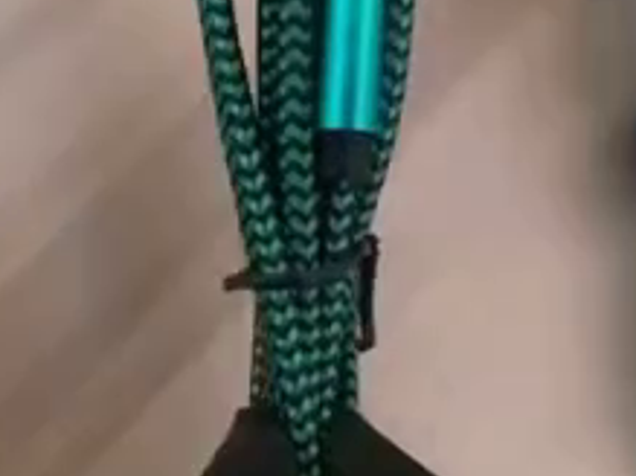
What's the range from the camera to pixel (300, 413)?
9.7 centimetres.
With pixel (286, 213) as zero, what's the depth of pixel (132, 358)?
3.2 centimetres more distance.
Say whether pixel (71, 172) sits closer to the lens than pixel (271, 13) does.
No
